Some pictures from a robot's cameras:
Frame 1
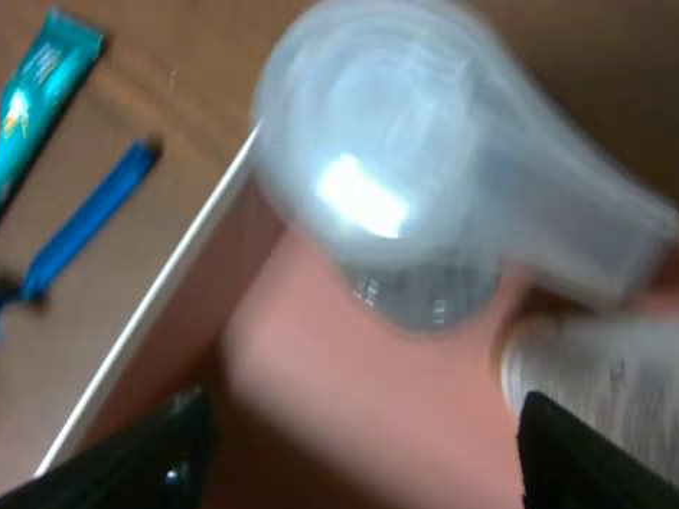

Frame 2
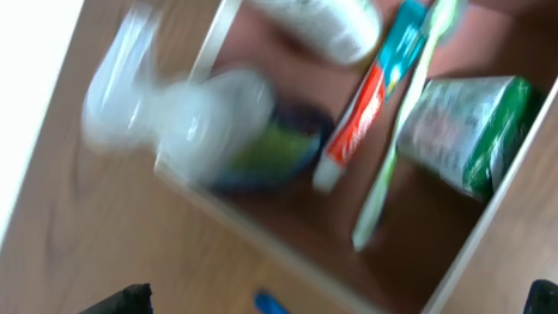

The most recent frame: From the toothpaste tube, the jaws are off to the left as seen in the photo.
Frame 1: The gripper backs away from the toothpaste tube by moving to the right.
